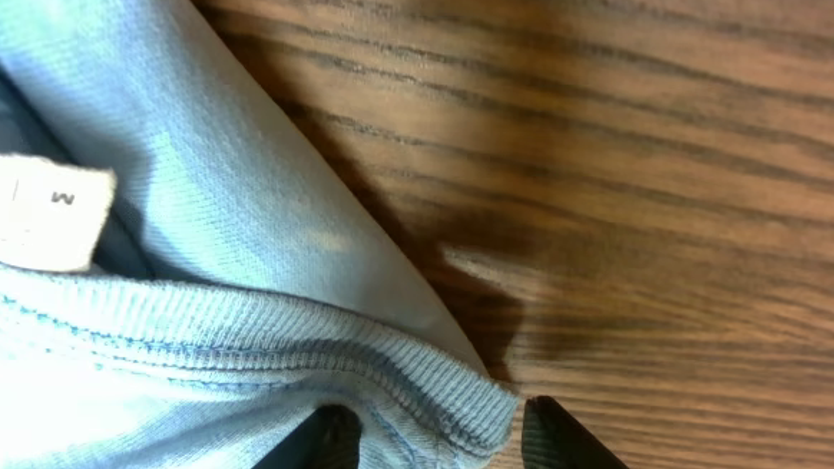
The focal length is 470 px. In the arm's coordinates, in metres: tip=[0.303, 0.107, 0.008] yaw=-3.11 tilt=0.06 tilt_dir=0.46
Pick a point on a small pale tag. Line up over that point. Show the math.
Small pale tag: at (48, 198)
Going straight down, the gripper lands at: (441, 395)
Gap right in the image ~ -0.069 m
Gap up in the image ~ 0.045 m
Image right, in the arm's axes = (cos(yaw), sin(yaw)) = (cos(-3.11), sin(-3.11)) = (-1.000, -0.032)
Image up, in the arm's axes = (-sin(yaw), cos(yaw)) = (0.032, -1.000)
Move = gap right * image right + gap up * image up = -0.069 * (-1.000, -0.032) + 0.045 * (0.032, -1.000) = (0.070, -0.043) m
New position = tip + move = (0.303, 0.107) + (0.070, -0.043) = (0.373, 0.064) m
Distance to move = sqrt(0.070**2 + (-0.043)**2) = 0.082 m
Lined up already (within 0.02 m)? 0.082 >= 0.02, so no
